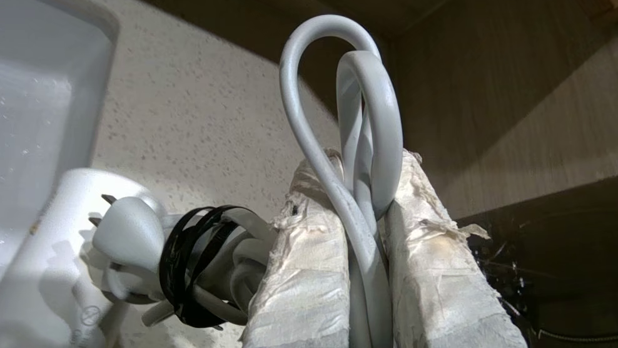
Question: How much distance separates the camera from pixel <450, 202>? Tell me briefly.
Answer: Approximately 38.8 centimeters.

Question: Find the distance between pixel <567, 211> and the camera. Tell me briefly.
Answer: About 34.5 centimeters from the camera.

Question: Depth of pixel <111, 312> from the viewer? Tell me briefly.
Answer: 26.2 centimeters or so.

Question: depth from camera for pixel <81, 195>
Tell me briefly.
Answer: 27.6 centimeters from the camera.

